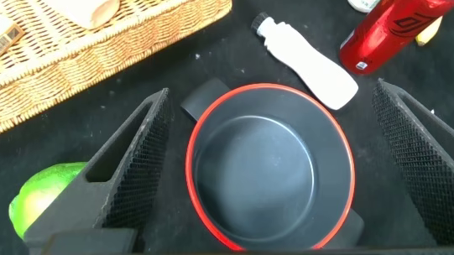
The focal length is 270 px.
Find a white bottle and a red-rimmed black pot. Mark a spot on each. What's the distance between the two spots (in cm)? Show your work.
White bottle: at (327, 79), depth ≈ 31.5 cm
Red-rimmed black pot: at (269, 170), depth ≈ 29.1 cm
Gap in the image plane ≈ 12.2 cm
Depth gap = 31.5 − 29.1 = 2.4 cm
Total distance = √(gap in the image plane² + depth gap²) = √(12.2² + 2.4²) = 12.4 cm
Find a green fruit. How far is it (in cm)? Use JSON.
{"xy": [44, 186], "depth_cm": 19.0}
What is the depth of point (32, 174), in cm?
24.1
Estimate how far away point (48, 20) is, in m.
0.292
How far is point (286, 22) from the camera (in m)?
0.377
